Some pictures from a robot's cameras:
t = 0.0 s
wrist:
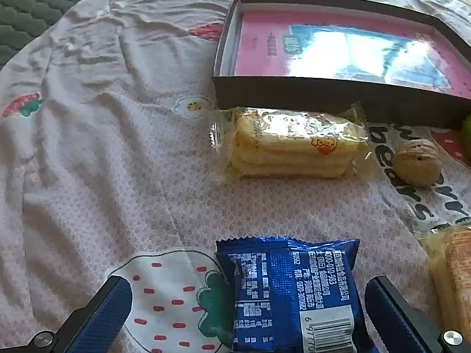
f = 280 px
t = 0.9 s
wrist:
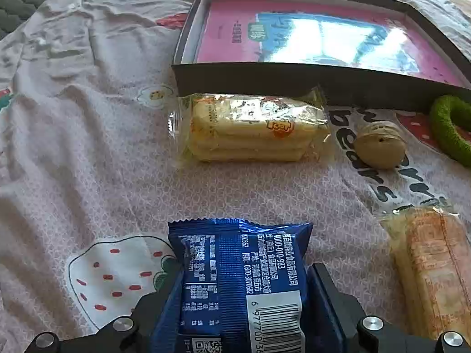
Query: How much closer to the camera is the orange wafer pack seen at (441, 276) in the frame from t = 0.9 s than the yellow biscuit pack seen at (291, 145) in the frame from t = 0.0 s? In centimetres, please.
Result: 5.6
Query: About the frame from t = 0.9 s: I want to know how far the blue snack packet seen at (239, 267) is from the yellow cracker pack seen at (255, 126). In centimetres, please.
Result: 8.1
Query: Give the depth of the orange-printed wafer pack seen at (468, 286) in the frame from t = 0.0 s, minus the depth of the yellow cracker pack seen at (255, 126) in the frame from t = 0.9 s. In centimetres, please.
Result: -6.1
